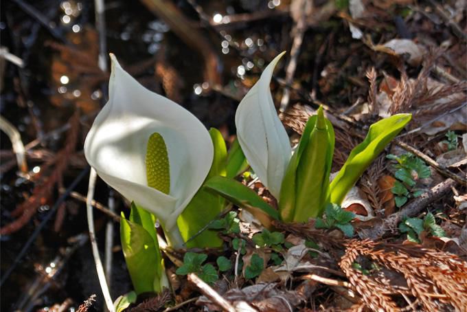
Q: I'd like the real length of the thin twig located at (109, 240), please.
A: 0.079 meters.
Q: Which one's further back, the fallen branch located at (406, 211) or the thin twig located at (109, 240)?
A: The thin twig.
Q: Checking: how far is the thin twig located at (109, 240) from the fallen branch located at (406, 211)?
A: 0.247 meters.
